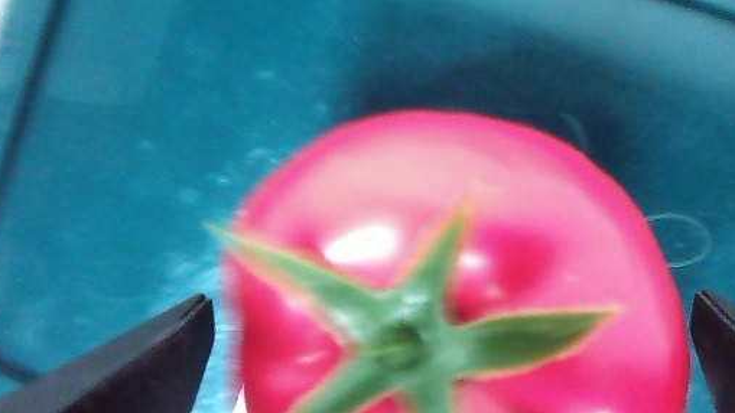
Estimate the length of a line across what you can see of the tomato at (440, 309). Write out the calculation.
True span ≈ 6.6 cm
Edges: (236, 309), (680, 309)
Span in pixels = 680 - 236 = 444 px
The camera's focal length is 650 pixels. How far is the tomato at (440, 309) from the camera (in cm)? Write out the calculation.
Distance = focal length · true span / span in pixels = 650 · 6.6 / 444 = 9.7 cm
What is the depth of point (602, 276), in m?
0.092
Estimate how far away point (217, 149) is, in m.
0.158
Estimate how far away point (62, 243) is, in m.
0.162
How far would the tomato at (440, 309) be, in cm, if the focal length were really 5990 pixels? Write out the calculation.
Distance = focal length · true span / span in pixels = 5990 · 6.6 / 444 = 89.0 cm
